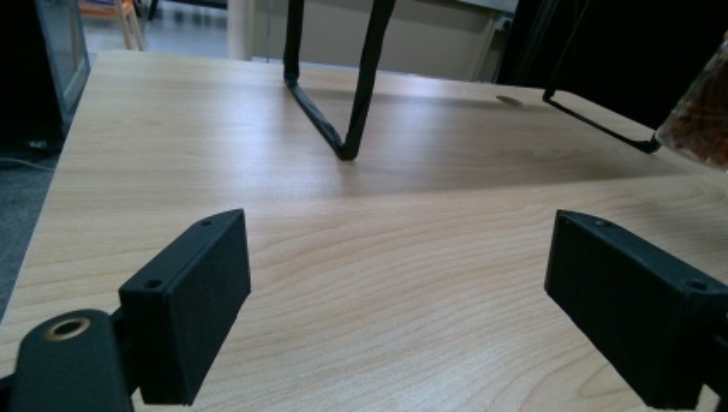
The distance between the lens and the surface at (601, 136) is 55.9 cm.
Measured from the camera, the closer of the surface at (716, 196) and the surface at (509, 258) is the surface at (509, 258).
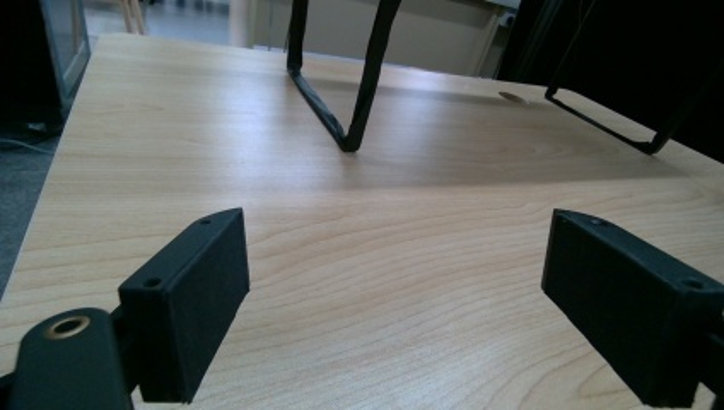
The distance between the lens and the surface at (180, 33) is 262.5 cm.
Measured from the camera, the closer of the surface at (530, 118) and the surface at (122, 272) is the surface at (122, 272).
